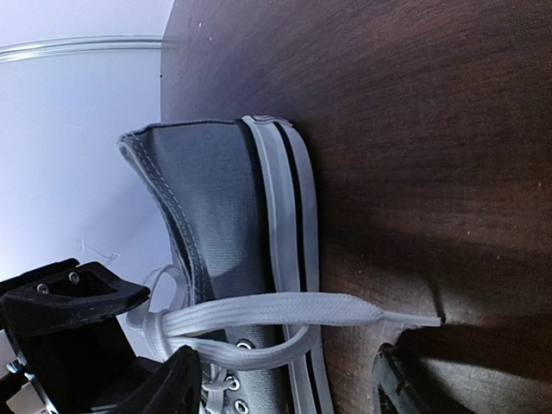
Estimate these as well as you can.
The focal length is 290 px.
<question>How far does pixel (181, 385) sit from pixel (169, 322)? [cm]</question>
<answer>3.0</answer>
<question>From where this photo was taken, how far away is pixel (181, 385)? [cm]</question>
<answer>7.4</answer>
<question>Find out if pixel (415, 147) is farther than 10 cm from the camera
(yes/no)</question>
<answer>no</answer>
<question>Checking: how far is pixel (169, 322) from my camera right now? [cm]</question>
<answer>10.0</answer>
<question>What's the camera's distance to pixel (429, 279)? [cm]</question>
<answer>7.9</answer>
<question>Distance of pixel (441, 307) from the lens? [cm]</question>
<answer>7.5</answer>
